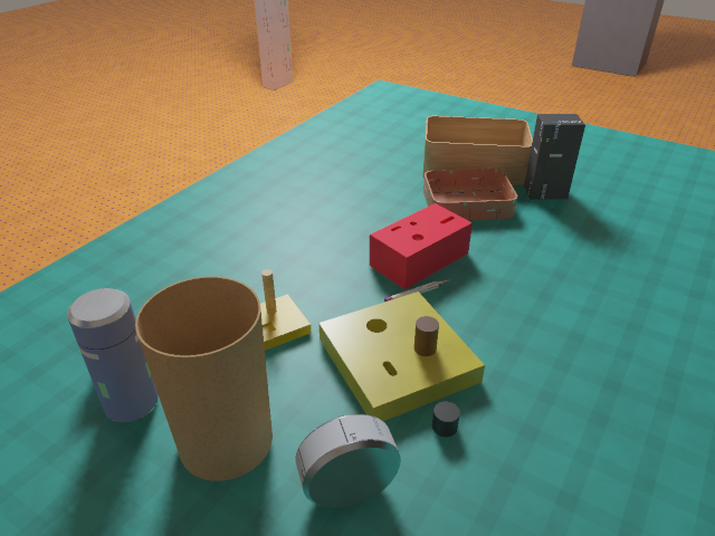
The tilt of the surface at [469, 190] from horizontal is 2°.
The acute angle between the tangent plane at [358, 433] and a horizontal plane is 10°.
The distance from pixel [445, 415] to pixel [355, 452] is 129 millimeters.
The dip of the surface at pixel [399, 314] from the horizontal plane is 0°.
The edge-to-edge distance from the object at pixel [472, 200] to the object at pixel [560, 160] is 37 millimeters.
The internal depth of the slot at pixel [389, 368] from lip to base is 14 millimeters.
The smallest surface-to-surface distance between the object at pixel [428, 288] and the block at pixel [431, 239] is 10 millimeters.
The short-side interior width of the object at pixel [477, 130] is 106 millimeters.
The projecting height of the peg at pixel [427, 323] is 35 millimeters.
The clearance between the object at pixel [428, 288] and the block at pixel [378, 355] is 16 millimeters.
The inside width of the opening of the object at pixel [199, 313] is 94 millimeters.
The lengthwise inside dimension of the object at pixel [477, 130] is 168 millimeters.
